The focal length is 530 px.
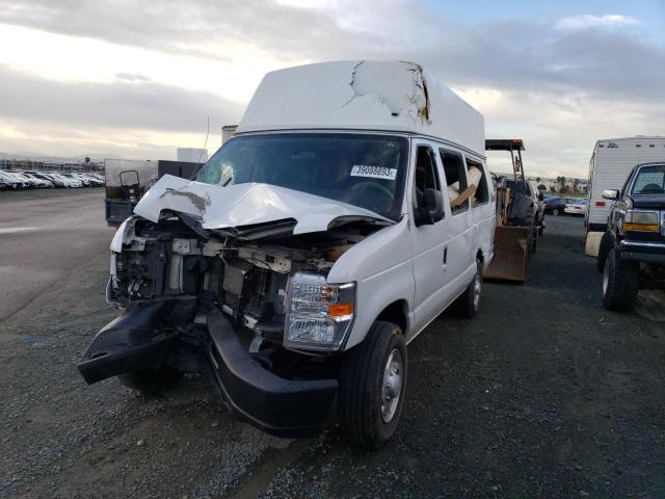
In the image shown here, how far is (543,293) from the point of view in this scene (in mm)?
8617

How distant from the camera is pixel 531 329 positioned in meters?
6.56

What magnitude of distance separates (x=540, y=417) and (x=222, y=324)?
2592 mm

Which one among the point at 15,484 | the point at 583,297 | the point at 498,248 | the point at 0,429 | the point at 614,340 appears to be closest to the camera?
the point at 15,484

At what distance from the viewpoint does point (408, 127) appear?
14.2ft

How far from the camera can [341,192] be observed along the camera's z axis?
13.3ft

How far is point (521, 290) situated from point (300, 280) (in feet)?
22.2

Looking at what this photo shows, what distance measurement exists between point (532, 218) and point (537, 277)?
236cm

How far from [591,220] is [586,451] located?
1334cm

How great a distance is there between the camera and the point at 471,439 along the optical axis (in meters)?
3.76

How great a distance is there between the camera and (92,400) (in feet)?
13.6

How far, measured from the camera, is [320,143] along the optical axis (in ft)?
14.4

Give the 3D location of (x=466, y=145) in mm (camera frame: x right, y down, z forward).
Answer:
(1554, -1215, 6152)

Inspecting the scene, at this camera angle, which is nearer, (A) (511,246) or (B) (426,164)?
(B) (426,164)

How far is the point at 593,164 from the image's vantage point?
16188 mm

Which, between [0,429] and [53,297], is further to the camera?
[53,297]

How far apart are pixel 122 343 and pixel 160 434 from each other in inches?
34.4

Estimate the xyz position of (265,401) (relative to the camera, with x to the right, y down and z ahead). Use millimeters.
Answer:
(-348, 791, 2746)

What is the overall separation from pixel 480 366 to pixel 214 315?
2936mm

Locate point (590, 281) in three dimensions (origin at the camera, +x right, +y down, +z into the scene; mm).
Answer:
(4793, 588, 9812)

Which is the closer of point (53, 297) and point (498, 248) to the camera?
point (53, 297)

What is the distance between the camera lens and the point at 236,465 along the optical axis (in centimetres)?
332

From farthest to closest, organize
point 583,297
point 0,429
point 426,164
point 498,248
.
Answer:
point 498,248, point 583,297, point 426,164, point 0,429
